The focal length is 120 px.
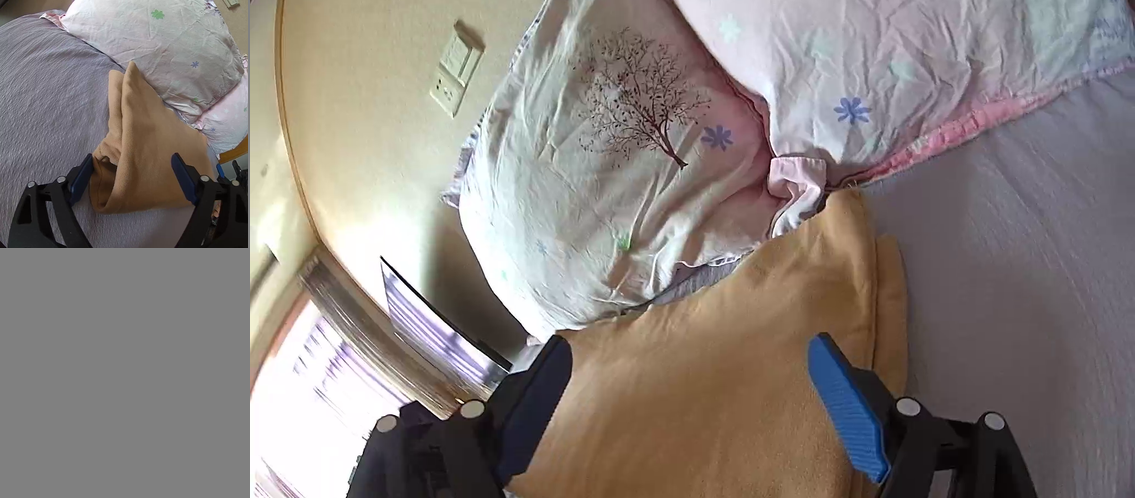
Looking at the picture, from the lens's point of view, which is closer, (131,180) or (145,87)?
(131,180)

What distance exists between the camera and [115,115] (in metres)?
0.14

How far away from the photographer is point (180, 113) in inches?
14.30

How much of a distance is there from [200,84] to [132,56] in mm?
195

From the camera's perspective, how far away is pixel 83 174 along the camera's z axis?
0.276 feet

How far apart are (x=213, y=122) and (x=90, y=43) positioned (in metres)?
0.51

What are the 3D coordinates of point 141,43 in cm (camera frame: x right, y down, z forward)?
(3.0, -15.2, 18.2)

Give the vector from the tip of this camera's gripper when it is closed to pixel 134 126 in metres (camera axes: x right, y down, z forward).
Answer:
(0.002, -0.031, 0.006)

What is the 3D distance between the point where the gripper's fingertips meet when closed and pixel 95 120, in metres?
0.06

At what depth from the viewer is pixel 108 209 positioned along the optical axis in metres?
0.09

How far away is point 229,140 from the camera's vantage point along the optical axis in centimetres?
42.6

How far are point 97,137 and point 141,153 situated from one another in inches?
2.18

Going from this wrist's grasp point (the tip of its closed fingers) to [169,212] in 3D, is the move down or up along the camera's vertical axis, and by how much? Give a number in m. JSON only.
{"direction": "down", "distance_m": 0.123}

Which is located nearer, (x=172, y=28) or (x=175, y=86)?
(x=172, y=28)

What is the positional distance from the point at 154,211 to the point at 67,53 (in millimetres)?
289

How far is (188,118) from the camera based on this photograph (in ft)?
1.19

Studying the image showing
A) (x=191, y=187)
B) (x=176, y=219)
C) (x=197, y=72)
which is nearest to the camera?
(x=191, y=187)

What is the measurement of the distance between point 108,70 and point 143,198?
218 mm

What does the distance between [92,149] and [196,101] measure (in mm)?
320

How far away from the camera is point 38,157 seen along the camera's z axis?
8.5 cm

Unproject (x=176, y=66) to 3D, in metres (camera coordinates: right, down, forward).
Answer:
(0.110, -0.125, 0.215)

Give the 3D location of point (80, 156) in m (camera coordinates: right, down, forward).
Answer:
(-0.046, 0.034, 0.115)

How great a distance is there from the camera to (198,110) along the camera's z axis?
334mm

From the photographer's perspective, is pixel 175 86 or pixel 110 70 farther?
pixel 175 86

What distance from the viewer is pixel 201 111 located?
0.36 m

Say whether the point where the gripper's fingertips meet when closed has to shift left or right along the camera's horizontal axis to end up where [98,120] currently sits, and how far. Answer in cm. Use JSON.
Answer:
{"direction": "left", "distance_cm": 4.4}

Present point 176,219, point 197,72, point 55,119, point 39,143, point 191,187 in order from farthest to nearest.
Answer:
point 197,72 > point 176,219 > point 55,119 > point 39,143 > point 191,187
